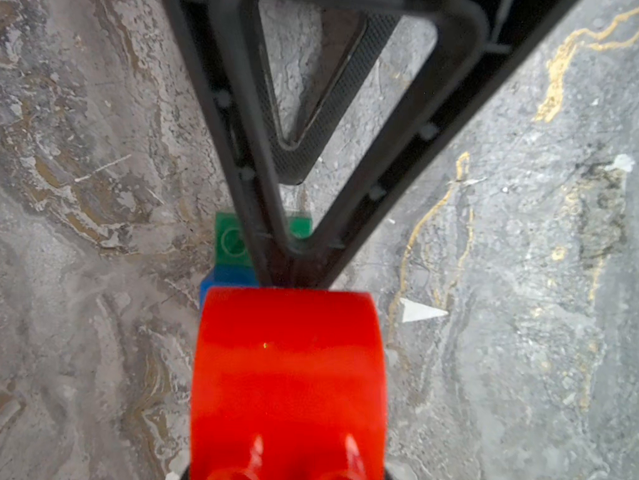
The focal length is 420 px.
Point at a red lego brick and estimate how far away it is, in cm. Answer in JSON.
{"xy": [287, 443], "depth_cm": 6.9}
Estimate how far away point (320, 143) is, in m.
0.16
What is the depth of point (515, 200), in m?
0.17
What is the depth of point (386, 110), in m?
0.17
